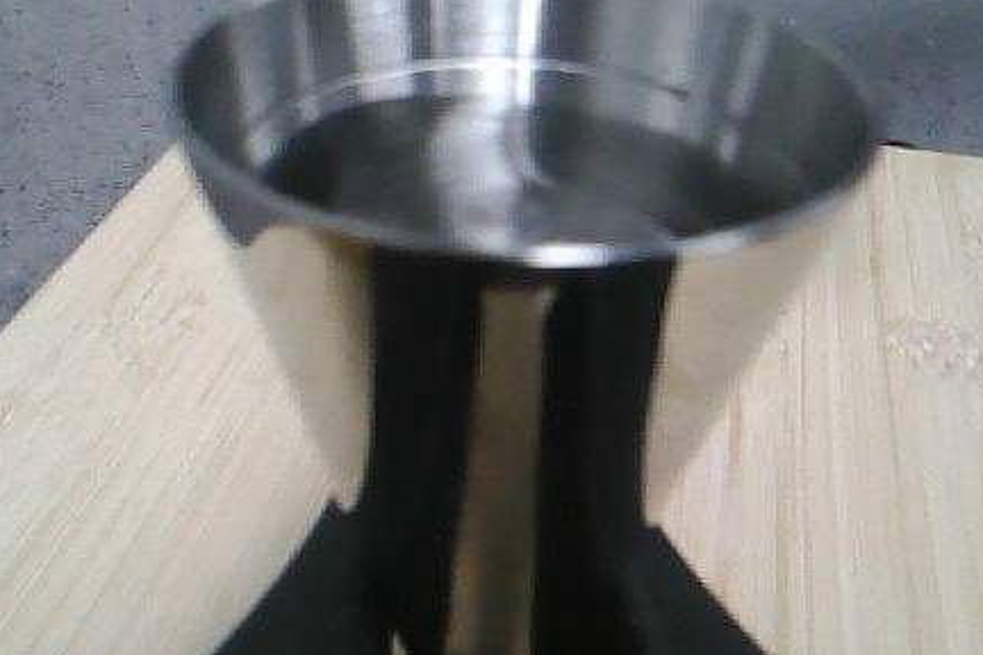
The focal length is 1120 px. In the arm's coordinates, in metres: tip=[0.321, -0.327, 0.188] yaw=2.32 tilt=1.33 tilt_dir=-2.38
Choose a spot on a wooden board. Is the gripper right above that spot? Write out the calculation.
Wooden board: at (950, 494)
Spot straight below the gripper: (484, 557)
Offset right in the image ≈ 0.083 m
Offset up in the image ≈ 0.064 m
Image right, in the arm's axes = (cos(yaw), sin(yaw)) = (cos(2.32), sin(2.32)) = (-0.681, 0.732)
Image up, in the arm's axes = (-sin(yaw), cos(yaw)) = (-0.732, -0.681)
Move = offset right · image right + offset up · image up = 0.083 · (-0.681, 0.732) + 0.064 · (-0.732, -0.681) = (-0.103, 0.017) m
New position = tip + move = (0.321, -0.327) + (-0.103, 0.017) = (0.218, -0.310) m
Distance to move = √((-0.103)² + 0.017²) = 0.104 m
Lined up (within 0.02 m)? 0.104 ≥ 0.02, so no
